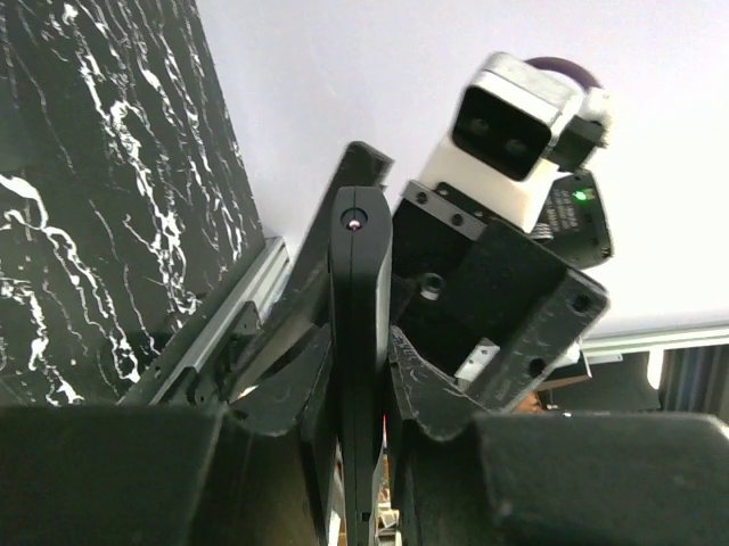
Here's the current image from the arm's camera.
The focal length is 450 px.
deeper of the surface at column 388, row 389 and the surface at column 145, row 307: the surface at column 145, row 307
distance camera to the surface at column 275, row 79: 26.6 in
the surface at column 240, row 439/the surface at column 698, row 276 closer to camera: the surface at column 240, row 439
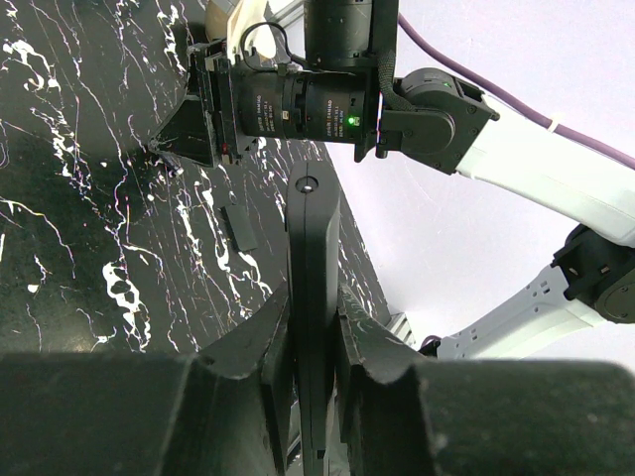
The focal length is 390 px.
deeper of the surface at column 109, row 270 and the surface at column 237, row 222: the surface at column 237, row 222
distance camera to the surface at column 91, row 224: 11.9 in
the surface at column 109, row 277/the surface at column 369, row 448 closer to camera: the surface at column 369, row 448
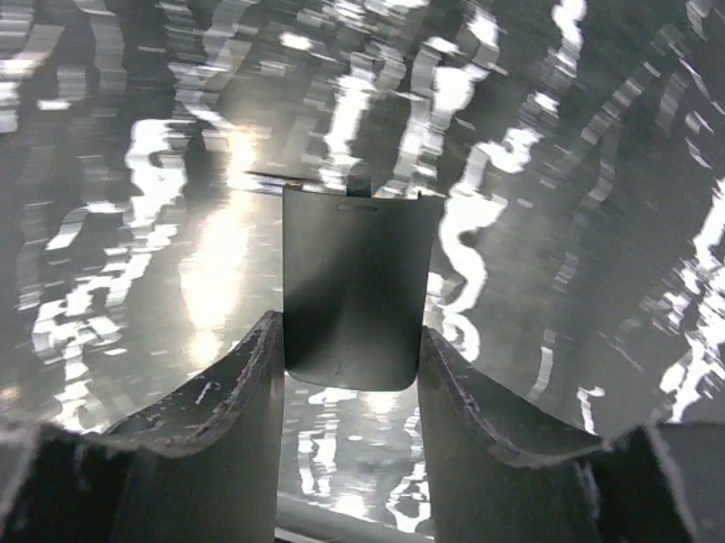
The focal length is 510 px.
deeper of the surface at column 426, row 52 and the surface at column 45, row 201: the surface at column 45, row 201
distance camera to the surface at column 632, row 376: 10.7 in
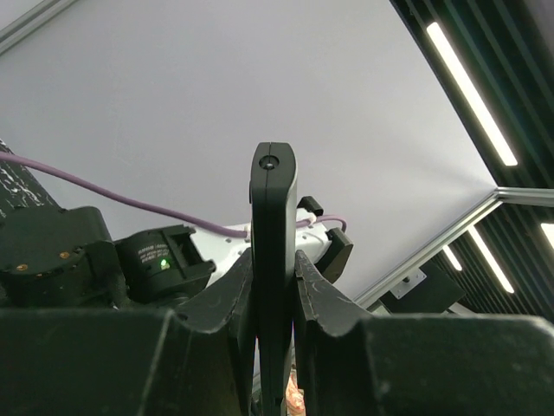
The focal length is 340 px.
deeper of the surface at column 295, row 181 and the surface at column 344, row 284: the surface at column 344, row 284
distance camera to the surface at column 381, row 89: 34.2 in
